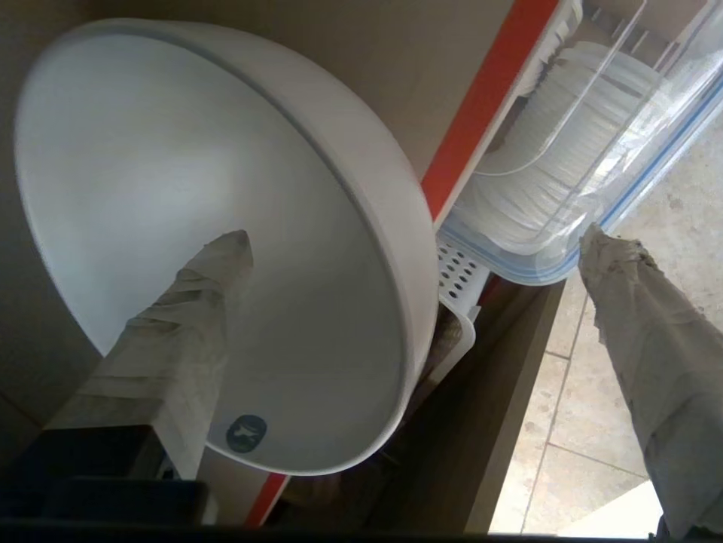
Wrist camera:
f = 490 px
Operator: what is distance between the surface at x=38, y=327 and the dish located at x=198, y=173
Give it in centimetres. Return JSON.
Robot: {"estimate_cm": 26.1}
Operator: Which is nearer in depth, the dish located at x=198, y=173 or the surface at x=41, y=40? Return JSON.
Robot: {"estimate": "dish located at x=198, y=173"}
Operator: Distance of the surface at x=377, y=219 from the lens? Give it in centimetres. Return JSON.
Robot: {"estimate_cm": 9.1}
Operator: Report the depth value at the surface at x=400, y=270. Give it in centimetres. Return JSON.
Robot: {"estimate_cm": 9.4}
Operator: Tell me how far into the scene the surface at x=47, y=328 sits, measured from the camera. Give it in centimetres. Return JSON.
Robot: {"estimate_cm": 33.6}
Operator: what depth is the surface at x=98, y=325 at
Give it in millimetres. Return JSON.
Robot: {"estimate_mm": 158}
